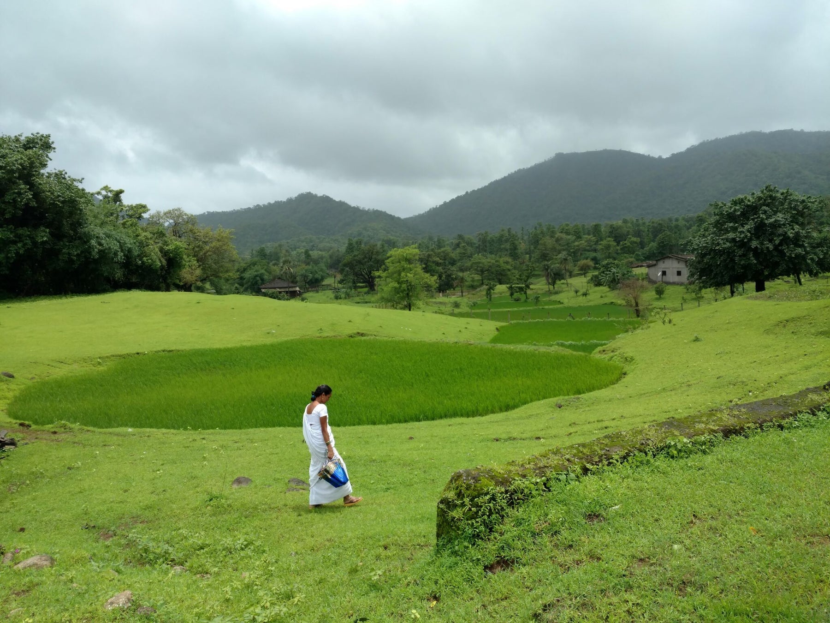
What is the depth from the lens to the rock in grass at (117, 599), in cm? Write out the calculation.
Opposite edges: (105, 602), (132, 600)
Actual size across the line of sight ~ 21.3 cm
Size in the image = sqrt((132 - 105)**2 + (602 - 600)**2) = 27 px
Focal length ~ 460 px
Distance from the camera = focal length * actual size / size in the image = 460 * 21.3 / 27 = 362.9 cm
